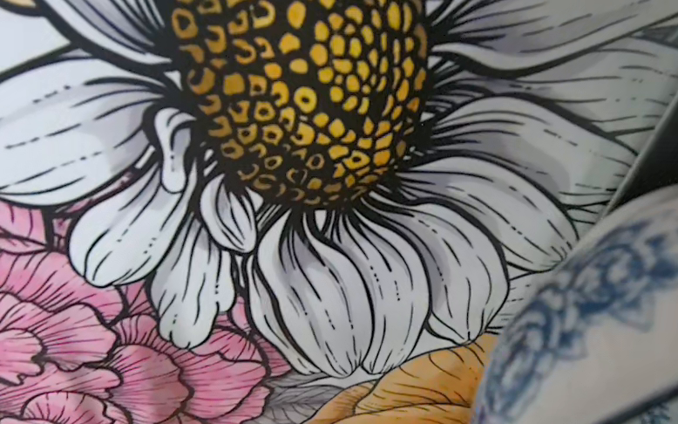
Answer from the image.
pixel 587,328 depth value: 8.3 cm
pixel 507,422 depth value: 8.8 cm
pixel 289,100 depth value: 19.6 cm
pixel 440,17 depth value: 18.6 cm
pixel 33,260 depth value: 21.8 cm
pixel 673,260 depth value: 8.0 cm
